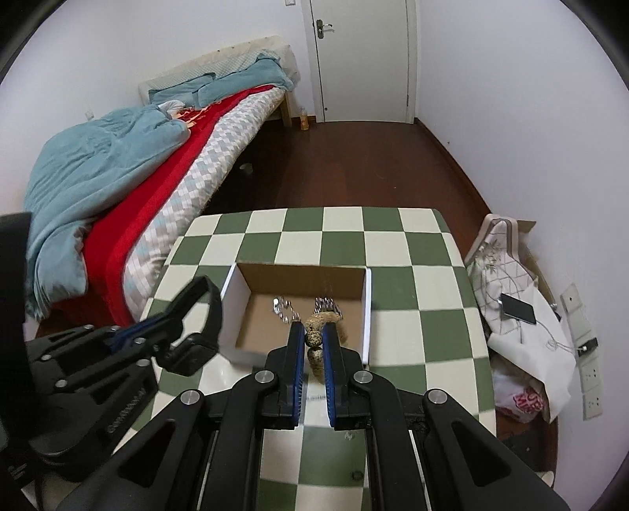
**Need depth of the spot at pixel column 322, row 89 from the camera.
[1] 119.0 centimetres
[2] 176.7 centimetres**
2

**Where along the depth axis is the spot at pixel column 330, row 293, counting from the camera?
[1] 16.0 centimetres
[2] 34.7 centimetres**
2

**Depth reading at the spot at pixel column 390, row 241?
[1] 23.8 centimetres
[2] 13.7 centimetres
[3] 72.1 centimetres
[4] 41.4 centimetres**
4

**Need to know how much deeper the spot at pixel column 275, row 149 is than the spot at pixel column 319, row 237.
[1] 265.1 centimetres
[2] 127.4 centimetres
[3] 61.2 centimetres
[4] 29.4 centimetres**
2

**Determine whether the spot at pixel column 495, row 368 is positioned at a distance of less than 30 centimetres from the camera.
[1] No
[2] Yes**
1

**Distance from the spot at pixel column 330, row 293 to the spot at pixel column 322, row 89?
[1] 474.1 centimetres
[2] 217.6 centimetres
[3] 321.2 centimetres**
2

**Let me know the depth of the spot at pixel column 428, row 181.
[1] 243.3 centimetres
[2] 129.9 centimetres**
2

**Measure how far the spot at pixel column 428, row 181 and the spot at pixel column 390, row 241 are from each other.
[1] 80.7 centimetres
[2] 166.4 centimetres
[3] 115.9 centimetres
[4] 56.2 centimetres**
3

